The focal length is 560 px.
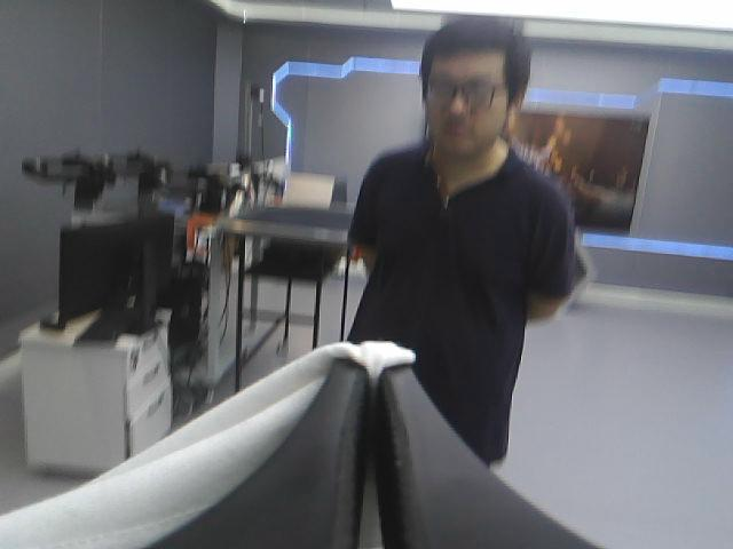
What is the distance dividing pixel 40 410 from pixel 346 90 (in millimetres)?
3813

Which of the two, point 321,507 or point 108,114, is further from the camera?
point 108,114

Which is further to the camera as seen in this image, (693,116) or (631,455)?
(693,116)

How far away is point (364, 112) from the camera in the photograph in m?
5.187

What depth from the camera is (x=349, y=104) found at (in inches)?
204.71

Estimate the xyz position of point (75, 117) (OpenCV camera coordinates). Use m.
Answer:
(-1.784, -0.806, 3.506)

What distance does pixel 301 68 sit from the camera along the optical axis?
5.240 m

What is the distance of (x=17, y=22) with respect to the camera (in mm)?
2995

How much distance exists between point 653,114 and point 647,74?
0.348 m

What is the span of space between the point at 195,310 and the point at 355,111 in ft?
9.799

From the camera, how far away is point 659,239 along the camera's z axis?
5.083 m

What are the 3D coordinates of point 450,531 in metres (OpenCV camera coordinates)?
(0.009, 0.031, 0.062)

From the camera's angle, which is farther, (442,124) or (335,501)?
(442,124)

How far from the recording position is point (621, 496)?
2249 mm

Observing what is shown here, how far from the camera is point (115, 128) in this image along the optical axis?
3926 mm

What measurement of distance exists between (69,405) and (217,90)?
3.997 metres

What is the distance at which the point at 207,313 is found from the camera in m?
2.770
